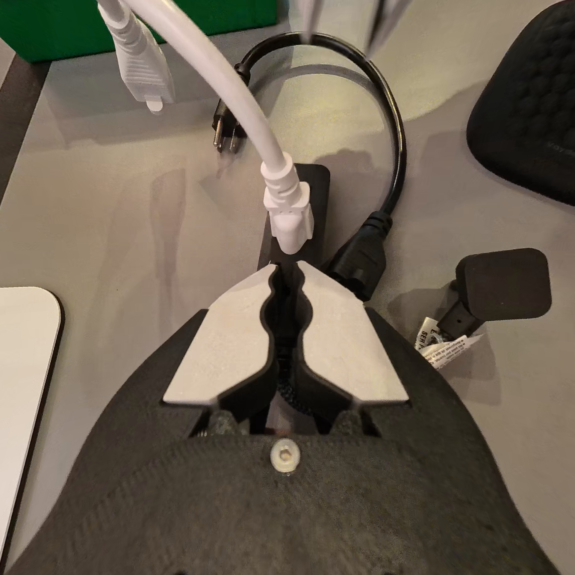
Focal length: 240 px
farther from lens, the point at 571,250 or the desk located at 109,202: desk located at 109,202
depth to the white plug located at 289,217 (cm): 12.4
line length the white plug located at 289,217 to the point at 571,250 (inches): 7.5
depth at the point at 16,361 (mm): 162
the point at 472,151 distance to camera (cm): 18.5
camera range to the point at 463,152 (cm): 18.7
